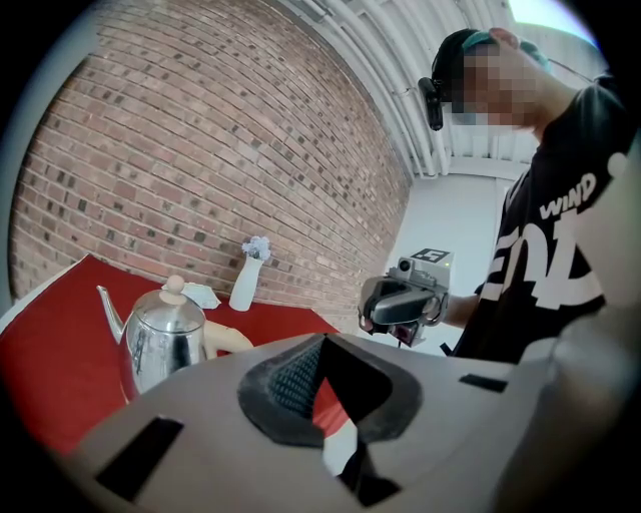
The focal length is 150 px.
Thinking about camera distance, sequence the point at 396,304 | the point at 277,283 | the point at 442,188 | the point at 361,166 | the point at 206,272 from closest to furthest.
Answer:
the point at 396,304, the point at 206,272, the point at 277,283, the point at 361,166, the point at 442,188

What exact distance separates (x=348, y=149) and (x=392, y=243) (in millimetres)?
1189

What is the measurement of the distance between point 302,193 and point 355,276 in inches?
33.47

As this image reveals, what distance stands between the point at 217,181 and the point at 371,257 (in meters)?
1.336

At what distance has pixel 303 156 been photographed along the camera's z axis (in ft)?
2.413

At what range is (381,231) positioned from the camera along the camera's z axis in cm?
146.0

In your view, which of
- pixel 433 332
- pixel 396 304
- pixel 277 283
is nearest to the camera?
pixel 396 304

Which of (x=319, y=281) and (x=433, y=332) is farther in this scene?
(x=433, y=332)

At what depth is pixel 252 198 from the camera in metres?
0.634

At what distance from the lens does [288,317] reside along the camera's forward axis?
2.504 ft

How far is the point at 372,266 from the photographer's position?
4.917ft

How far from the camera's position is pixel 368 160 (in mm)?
1085

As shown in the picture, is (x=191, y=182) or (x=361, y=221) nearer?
(x=191, y=182)

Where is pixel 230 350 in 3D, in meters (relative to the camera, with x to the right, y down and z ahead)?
(-0.138, 0.145, 0.190)

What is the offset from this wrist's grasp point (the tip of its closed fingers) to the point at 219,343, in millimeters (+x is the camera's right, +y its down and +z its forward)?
(-154, 73, 68)

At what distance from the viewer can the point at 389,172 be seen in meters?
1.331

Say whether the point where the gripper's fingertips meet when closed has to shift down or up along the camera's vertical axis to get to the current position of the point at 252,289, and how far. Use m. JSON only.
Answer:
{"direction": "down", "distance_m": 0.094}

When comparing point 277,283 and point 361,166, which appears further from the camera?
point 361,166

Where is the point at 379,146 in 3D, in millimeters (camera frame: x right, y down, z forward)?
(527, -989, 1145)

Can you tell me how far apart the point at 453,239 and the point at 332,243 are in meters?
1.462

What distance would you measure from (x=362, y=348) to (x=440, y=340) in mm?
1686

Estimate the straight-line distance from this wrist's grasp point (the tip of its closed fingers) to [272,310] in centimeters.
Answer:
74.2

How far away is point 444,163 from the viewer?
1229 mm

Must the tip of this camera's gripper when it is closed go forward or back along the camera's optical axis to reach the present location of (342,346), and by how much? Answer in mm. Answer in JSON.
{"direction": "back", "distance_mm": 23}

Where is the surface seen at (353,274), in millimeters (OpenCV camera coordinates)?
(281, 158, 1297)

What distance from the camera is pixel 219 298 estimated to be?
0.610 m

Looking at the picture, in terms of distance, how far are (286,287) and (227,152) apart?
0.748 m
